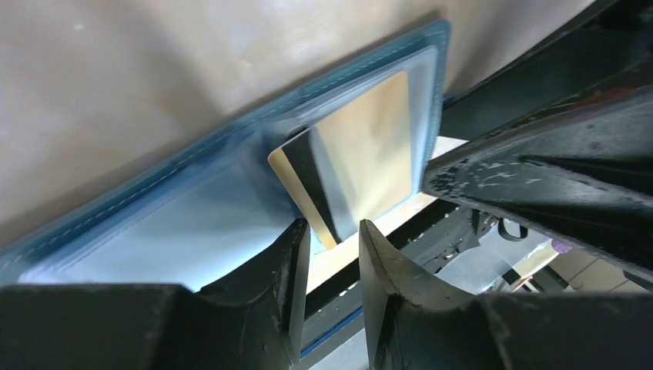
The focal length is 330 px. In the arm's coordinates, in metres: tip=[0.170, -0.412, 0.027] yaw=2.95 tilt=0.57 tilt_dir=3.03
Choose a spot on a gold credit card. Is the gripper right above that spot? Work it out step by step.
Gold credit card: pixel (341, 165)
Where the gripper would land: (331, 226)
Error right in the image ≈ 0.005 m
Error up in the image ≈ 0.036 m
Image right, in the arm's axes = (cos(yaw), sin(yaw)) = (cos(2.95), sin(2.95)) = (-0.982, 0.190)
Image up, in the arm's axes = (-sin(yaw), cos(yaw)) = (-0.190, -0.982)
Move = error right × image right + error up × image up = 0.005 × (-0.982, 0.190) + 0.036 × (-0.190, -0.982) = (-0.012, -0.034) m
Target = tip + move = (0.170, -0.412) + (-0.012, -0.034) = (0.158, -0.446) m
Length of the move = √((-0.012)² + (-0.034)²) = 0.036 m
Lined up (within 0.02 m)? 0.036 ≥ 0.02, so no
